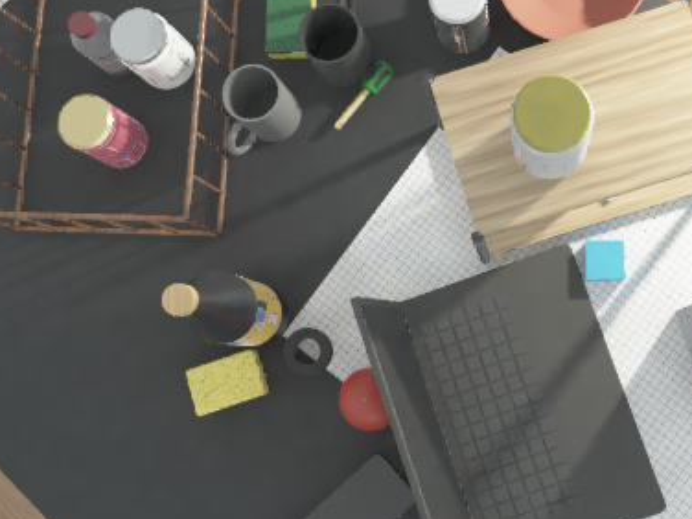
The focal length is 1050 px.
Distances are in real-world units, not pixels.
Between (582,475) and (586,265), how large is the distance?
24.2 cm

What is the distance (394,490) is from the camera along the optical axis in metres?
1.249

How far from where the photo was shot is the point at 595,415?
1.214 metres

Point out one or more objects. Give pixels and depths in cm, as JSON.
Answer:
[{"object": "sponge", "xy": [227, 381], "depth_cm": 127.6}, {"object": "can", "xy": [459, 11], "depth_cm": 117.9}, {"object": "bottle", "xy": [229, 310], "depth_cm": 109.2}, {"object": "mug", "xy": [253, 102], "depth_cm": 133.3}]

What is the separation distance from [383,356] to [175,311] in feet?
0.723

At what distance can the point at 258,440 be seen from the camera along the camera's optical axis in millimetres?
1291

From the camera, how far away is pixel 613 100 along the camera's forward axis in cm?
104.7

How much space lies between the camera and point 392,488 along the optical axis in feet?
4.100

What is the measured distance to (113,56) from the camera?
4.287 ft

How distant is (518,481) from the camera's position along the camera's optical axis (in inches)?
48.05

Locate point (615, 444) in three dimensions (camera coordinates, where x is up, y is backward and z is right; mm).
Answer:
(-214, -1206, 312)

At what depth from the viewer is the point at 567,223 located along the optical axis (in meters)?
1.236

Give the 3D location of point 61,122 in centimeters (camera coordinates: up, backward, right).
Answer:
(16.0, -124.6, -32.7)
